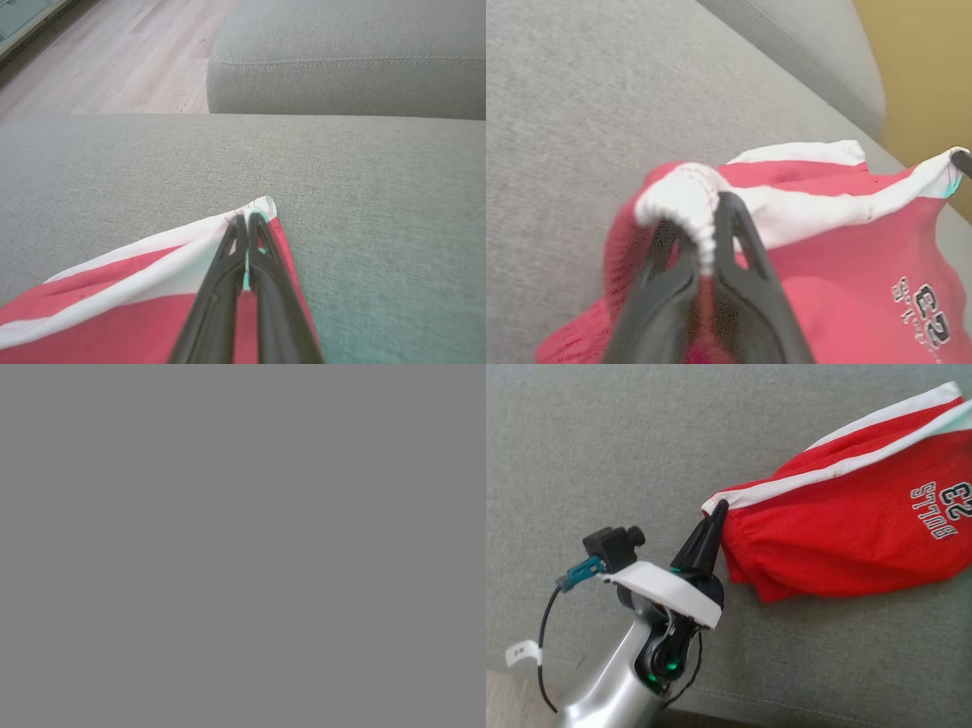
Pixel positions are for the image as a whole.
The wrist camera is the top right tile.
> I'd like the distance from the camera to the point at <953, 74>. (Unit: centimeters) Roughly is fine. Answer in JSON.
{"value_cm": 79}
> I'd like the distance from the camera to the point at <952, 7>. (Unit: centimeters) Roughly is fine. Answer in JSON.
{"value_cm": 85}
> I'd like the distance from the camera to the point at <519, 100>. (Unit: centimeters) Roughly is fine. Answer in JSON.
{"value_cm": 17}
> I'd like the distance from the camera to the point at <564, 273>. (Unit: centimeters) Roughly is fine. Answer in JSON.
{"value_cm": 15}
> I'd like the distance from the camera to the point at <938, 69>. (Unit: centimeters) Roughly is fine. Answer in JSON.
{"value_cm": 82}
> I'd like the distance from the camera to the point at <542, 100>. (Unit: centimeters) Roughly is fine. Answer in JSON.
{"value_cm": 18}
